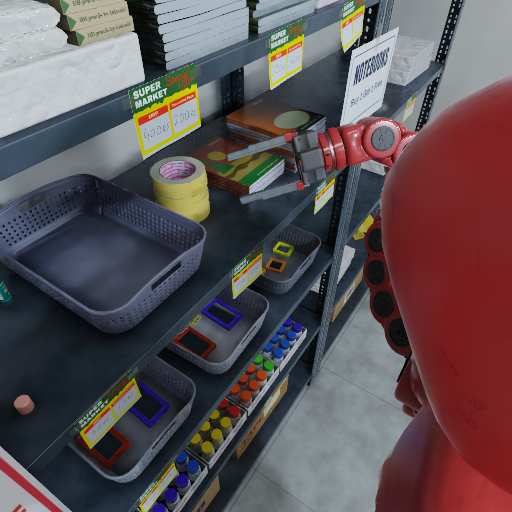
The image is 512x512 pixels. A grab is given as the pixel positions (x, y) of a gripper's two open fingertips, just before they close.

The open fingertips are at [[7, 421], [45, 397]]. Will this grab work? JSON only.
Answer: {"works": true}

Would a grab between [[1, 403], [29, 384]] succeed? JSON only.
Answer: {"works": false, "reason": "misses"}

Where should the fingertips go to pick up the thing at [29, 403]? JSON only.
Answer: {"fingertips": [[11, 417], [40, 396]]}

